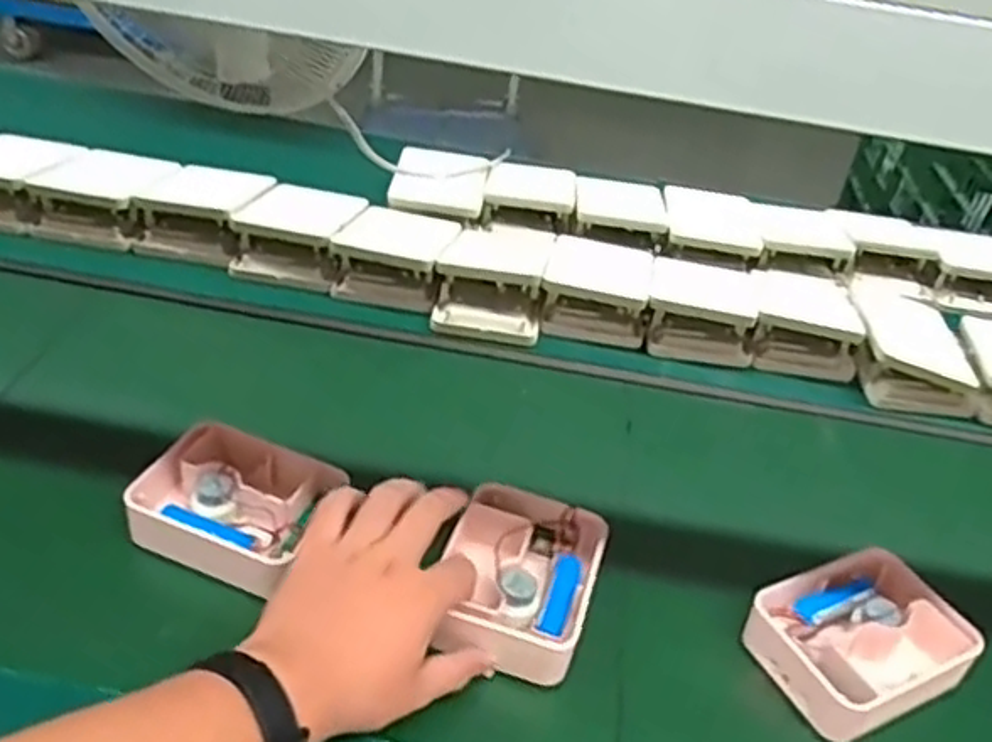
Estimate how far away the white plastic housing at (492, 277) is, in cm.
92.8
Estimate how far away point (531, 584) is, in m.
0.61
